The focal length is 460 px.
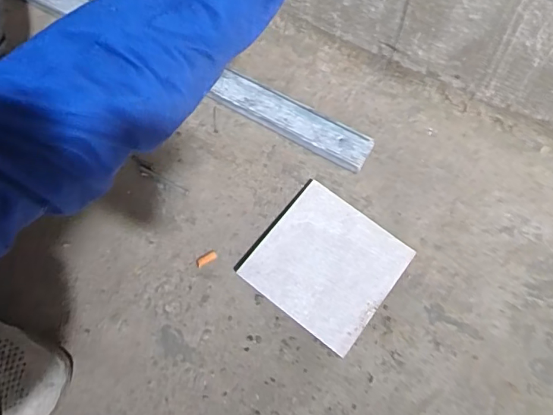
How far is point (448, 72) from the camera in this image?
57.3 cm

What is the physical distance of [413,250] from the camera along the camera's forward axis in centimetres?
54.4

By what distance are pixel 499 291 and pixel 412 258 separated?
0.11 metres

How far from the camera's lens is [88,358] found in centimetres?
51.4

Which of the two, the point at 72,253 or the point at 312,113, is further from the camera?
the point at 312,113

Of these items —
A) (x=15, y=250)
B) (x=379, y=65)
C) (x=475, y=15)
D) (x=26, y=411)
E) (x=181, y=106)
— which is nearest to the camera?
(x=181, y=106)

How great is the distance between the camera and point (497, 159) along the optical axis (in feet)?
1.94

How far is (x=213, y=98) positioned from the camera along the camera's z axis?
619 mm

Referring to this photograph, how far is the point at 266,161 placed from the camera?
597 millimetres

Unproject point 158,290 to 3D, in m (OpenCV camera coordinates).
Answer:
(-0.140, 0.098, 0.540)

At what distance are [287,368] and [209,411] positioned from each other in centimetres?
9.8

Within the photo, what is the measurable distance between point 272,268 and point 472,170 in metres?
0.29

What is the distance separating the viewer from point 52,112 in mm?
255

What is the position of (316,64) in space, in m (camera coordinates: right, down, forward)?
(0.057, -0.202, 0.645)

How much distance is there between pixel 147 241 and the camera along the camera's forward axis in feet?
1.84

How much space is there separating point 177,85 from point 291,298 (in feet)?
0.97

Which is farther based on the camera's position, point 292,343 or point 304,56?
point 304,56

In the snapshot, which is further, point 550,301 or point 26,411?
point 550,301

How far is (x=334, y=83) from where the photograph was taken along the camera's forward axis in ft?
2.08

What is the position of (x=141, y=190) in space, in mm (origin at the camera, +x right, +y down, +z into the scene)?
(-172, -22, 583)

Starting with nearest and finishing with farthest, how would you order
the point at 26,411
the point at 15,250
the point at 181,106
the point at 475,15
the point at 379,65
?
the point at 181,106 → the point at 26,411 → the point at 475,15 → the point at 15,250 → the point at 379,65

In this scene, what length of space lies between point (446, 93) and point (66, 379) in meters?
0.57

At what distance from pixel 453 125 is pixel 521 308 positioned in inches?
9.57
